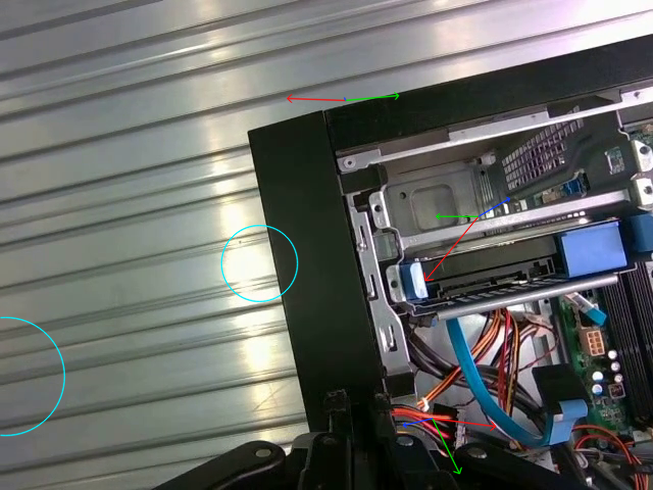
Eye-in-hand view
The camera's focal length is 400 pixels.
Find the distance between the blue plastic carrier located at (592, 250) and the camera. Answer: It's 18.7 centimeters away.
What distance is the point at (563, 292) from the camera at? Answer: 19.7 centimeters from the camera.
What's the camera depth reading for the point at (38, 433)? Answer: I'd estimate 36.5 centimeters.
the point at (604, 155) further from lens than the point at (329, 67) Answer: no
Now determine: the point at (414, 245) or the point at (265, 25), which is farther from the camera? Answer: Looks like the point at (265, 25).
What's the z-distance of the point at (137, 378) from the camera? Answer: The depth is 36.2 centimeters.
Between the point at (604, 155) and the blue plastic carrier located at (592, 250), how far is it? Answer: About 5.6 centimeters, straight-line.
